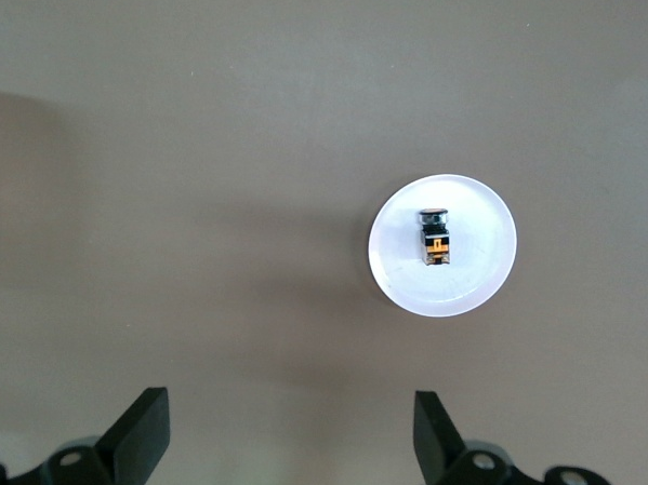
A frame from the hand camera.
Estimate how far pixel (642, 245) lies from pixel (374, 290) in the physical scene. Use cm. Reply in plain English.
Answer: approx 34.7cm
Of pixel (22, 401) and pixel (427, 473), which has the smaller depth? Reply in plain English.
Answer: Pixel (427, 473) is closer.
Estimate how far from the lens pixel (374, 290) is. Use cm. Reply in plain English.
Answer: Depth: 56.1cm.
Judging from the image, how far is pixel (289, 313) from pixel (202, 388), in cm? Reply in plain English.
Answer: The distance is about 17.5cm.
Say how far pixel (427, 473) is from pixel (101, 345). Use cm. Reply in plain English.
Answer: Straight line: 58.7cm.
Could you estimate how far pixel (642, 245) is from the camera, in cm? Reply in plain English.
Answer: Maybe 53.4cm.
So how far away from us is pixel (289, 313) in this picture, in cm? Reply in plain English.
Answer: Roughly 57.3cm.
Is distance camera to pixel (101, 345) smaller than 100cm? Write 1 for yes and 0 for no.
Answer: 1
